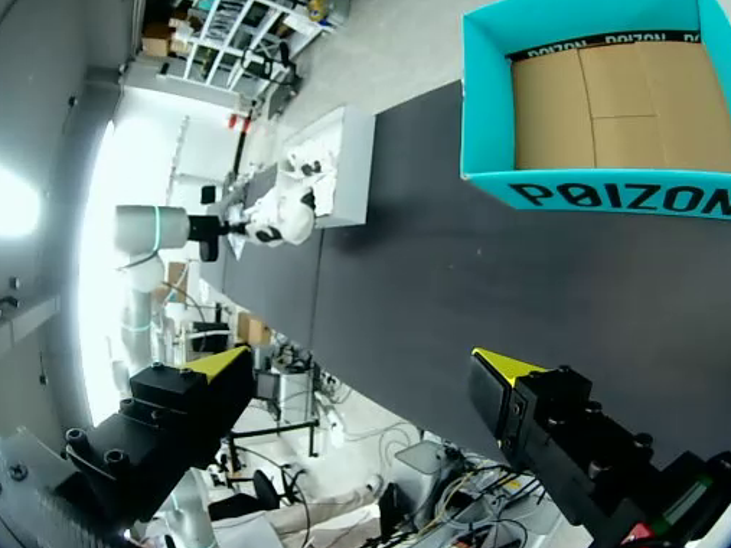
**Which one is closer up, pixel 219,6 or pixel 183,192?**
Pixel 219,6

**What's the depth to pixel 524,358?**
Roughly 0.41m

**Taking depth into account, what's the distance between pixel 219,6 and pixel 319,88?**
Roughly 1.67m

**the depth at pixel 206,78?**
Roughly 3.95m

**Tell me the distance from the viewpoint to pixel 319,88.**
Roughly 2.79m

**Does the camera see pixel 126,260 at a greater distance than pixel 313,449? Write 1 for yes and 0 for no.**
0

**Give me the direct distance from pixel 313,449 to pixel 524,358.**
Roughly 2.46m

